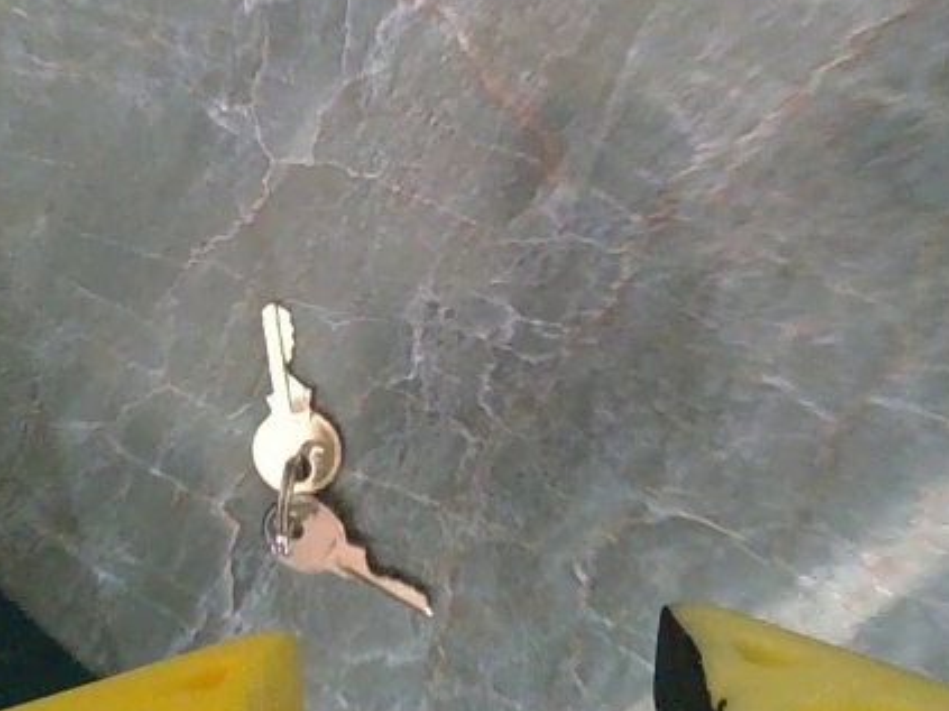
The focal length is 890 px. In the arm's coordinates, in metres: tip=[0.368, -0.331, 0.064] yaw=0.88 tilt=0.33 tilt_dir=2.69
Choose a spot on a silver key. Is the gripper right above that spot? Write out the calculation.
Silver key: at (292, 436)
Where the gripper would land: (503, 504)
Offset right in the image ≈ -0.033 m
Offset up in the image ≈ 0.010 m
Image right, in the arm's axes = (cos(yaw), sin(yaw)) = (cos(0.88), sin(0.88)) = (0.637, 0.771)
Image up, in the arm's axes = (-sin(yaw), cos(yaw)) = (-0.771, 0.637)
Move = offset right × image right + offset up × image up = -0.033 × (0.637, 0.771) + 0.010 × (-0.771, 0.637) = (-0.029, -0.019) m
Goal = tip + move = (0.368, -0.331) + (-0.029, -0.019) = (0.339, -0.350) m
Distance to move = √((-0.029)² + (-0.019)²) = 0.035 m
Lined up (within 0.02 m)? 0.035 ≥ 0.02, so no
